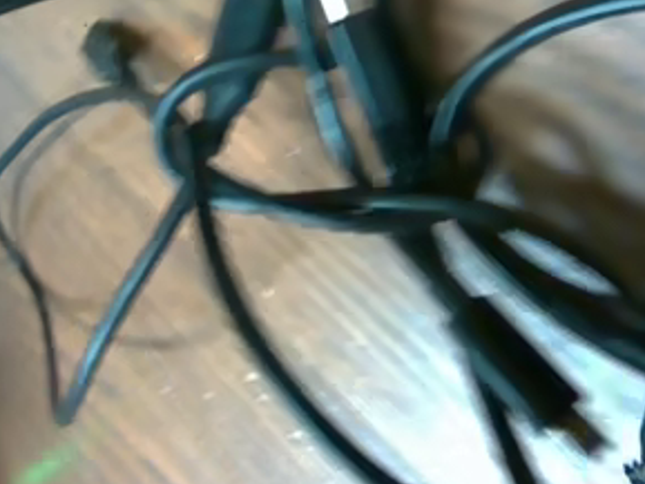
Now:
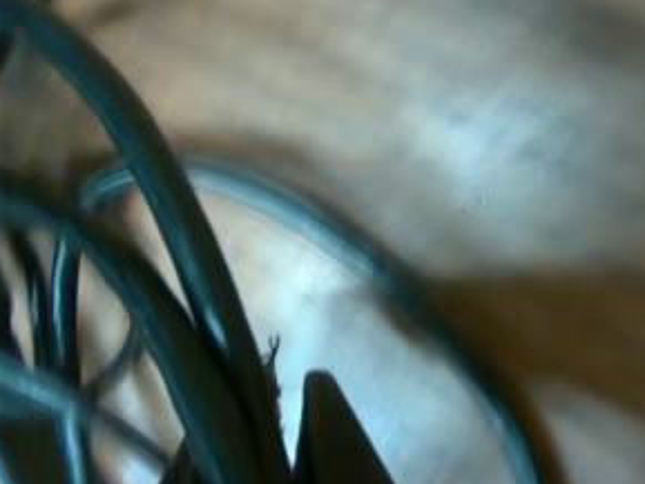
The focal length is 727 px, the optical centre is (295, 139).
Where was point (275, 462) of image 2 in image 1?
on the gripper
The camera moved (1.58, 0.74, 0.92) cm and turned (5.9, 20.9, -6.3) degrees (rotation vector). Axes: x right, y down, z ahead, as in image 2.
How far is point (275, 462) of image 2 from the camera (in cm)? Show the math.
Match in image 1: it moves with the camera, so can't triangulate
Depth by eye ≈ 7.0 cm
